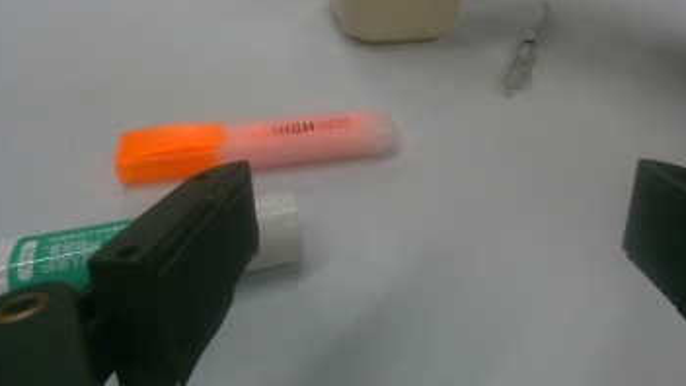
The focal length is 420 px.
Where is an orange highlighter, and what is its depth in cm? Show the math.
Position in the image: (166, 153)
Opposite edges: (116, 158), (395, 127)
Apparent span = √((395 - 116)² + (158 - 127)²) = 281 px
Actual span ≈ 12.1 cm
Distance from the camera = focal length · actual span / apparent span = 420 · 12.1 / 281 = 18.1 cm
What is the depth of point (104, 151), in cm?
18.9
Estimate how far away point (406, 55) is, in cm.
28.2
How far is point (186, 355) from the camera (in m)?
0.07
